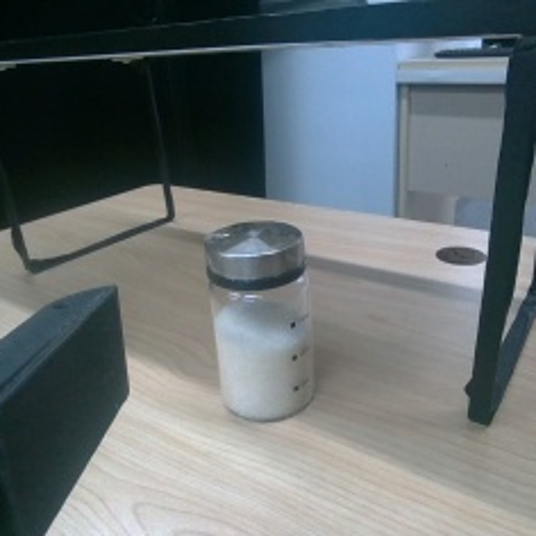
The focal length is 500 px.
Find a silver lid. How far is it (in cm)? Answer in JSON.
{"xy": [255, 248], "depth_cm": 30.9}
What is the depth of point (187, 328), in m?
0.464
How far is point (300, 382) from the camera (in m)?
0.340
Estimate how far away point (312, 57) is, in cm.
186.5
